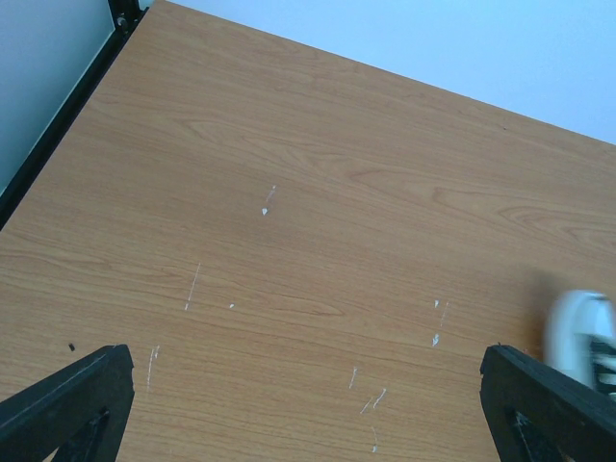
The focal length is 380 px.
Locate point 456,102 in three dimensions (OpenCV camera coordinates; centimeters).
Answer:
(22.5, -19.3, 55.4)

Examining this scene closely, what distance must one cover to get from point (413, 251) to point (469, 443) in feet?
0.63

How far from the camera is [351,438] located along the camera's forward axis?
32.1 cm

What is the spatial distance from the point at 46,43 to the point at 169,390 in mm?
391

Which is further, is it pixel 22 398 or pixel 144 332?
pixel 144 332

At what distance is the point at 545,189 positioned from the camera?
512 mm

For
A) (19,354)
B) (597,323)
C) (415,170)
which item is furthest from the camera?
(415,170)

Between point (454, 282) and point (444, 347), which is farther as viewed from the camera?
point (454, 282)

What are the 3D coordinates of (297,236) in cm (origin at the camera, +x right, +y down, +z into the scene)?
(-0.7, 0.4, 39.7)

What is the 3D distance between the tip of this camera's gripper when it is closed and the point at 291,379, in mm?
256

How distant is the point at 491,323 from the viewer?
400mm

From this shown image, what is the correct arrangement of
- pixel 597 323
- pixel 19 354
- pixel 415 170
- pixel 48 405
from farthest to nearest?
pixel 415 170 > pixel 597 323 > pixel 19 354 > pixel 48 405

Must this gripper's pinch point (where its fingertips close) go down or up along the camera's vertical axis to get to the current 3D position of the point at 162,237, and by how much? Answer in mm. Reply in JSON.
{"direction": "up", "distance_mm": 30}

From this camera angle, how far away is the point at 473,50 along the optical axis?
507 mm

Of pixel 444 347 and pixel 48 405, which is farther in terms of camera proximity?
pixel 444 347

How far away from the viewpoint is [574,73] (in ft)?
1.67

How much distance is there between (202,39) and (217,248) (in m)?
0.31

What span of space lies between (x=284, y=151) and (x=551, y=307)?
35.5cm

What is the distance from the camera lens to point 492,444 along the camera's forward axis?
0.34 metres

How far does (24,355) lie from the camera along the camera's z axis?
0.30 metres

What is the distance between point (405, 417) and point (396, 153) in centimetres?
30.5

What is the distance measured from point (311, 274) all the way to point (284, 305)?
0.140 feet

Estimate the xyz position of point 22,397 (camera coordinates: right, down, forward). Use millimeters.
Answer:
(-50, 30, 67)

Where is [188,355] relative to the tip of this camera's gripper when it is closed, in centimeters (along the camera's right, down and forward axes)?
(-10.1, 7.1, 22.7)

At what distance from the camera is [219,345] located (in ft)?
1.09

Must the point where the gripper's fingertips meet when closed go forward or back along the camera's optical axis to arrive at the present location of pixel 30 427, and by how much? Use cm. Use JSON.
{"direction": "back", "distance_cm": 3.4}

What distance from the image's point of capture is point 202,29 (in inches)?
20.02
